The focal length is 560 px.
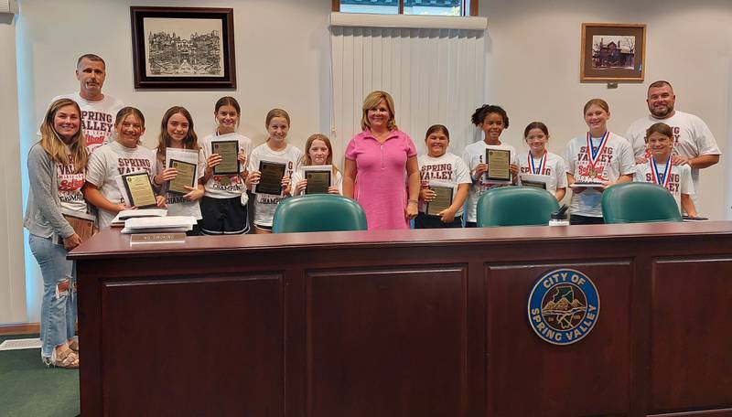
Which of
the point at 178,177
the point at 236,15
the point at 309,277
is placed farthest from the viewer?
the point at 236,15

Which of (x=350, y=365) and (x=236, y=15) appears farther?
(x=236, y=15)

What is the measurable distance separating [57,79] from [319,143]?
6.71ft

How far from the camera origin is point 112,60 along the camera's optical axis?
4.32m

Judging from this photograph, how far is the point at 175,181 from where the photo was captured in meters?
3.75

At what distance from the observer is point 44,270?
3398mm

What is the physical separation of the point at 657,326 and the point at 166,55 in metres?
3.81

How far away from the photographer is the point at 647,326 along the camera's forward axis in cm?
233

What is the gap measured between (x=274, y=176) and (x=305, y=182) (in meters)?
0.23

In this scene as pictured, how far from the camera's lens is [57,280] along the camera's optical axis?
134 inches

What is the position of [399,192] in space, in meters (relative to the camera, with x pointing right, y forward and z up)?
(0.24, 4.07, 0.12)

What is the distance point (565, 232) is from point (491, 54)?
2931 millimetres

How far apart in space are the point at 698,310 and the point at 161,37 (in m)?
3.98

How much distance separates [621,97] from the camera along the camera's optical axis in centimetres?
507

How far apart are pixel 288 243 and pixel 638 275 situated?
1442 millimetres

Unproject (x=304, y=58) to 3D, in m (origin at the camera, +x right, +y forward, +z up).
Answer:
(-0.50, 4.60, 1.22)

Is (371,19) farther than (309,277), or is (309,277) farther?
(371,19)

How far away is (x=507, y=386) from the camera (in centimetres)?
225

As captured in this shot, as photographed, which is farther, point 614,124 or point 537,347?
point 614,124

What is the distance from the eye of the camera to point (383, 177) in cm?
403

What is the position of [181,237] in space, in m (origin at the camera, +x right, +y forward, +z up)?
(-0.72, 2.19, -0.11)

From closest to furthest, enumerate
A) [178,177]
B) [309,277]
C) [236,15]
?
[309,277] < [178,177] < [236,15]

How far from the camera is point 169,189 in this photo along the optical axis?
3771 millimetres
